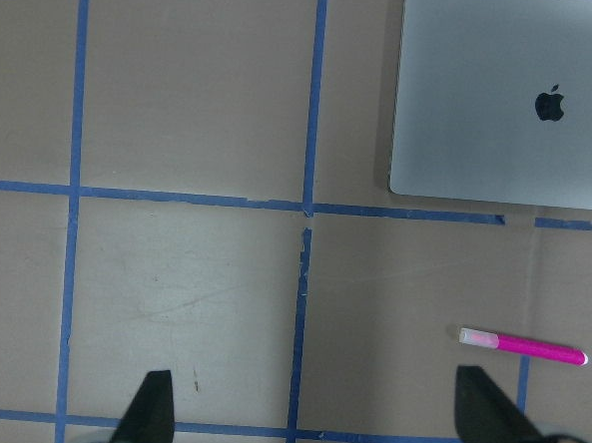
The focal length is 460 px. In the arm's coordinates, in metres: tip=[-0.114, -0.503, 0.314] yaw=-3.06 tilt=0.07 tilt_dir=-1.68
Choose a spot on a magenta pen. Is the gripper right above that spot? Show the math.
Magenta pen: at (504, 342)
Going straight down, the gripper lands at: (283, 257)
Gap right in the picture ≈ 0.228 m
Gap up in the picture ≈ -0.089 m
Picture right, in the arm's axes = (cos(yaw), sin(yaw)) = (cos(-3.06), sin(-3.06)) = (-0.997, -0.082)
Picture up, in the arm's axes = (-sin(yaw), cos(yaw)) = (0.082, -0.997)
Move = gap right × picture right + gap up × picture up = 0.228 × (-0.997, -0.082) + (-0.089) × (0.082, -0.997) = (-0.235, 0.070) m
Goal = tip + move = (-0.114, -0.503) + (-0.235, 0.070) = (-0.349, -0.433) m
Length of the move = √((-0.235)² + 0.070²) = 0.245 m
Lined up (within 0.02 m)? 0.245 ≥ 0.02, so no
